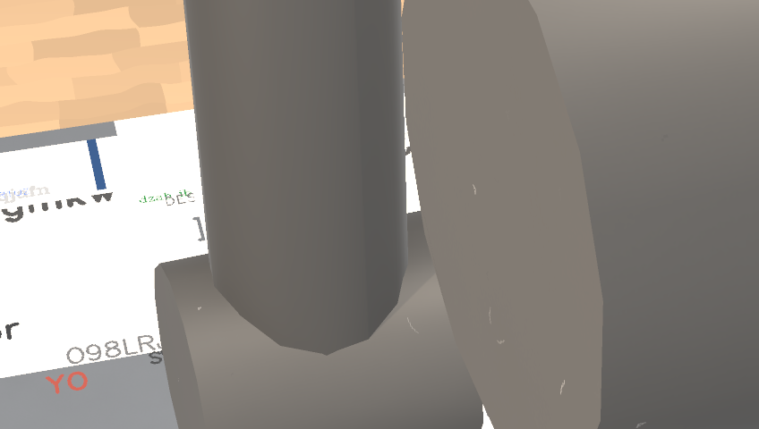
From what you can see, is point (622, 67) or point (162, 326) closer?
point (622, 67)

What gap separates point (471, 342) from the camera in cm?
37.1

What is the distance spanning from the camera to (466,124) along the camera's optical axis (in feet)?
1.134

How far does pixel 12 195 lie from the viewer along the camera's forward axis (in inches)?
42.20

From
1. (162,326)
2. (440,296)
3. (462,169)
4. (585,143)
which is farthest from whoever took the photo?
(162,326)

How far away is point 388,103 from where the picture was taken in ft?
2.332

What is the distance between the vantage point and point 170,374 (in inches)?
32.48

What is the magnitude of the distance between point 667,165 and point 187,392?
50.4 cm

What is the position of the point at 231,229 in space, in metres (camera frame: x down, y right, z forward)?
(0.005, -0.054, 0.731)

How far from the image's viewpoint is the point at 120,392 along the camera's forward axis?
978 mm

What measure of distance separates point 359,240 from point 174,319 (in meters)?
0.091

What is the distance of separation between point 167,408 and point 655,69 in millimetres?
700

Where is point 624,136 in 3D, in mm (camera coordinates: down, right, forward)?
(-12, 36, 293)

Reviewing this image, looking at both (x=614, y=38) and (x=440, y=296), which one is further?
(x=440, y=296)

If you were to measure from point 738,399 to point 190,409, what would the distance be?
0.487 metres

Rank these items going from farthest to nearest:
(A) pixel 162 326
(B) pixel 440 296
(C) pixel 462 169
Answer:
(A) pixel 162 326
(B) pixel 440 296
(C) pixel 462 169

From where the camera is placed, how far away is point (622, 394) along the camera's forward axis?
305 millimetres

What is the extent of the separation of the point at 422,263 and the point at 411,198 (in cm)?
30.5

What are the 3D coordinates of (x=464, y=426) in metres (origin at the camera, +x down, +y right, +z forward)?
(0.083, 0.033, 0.780)

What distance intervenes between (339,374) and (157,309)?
104 millimetres

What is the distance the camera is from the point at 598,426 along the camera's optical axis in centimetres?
30.8

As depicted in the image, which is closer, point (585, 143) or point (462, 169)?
point (585, 143)

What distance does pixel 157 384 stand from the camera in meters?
0.982
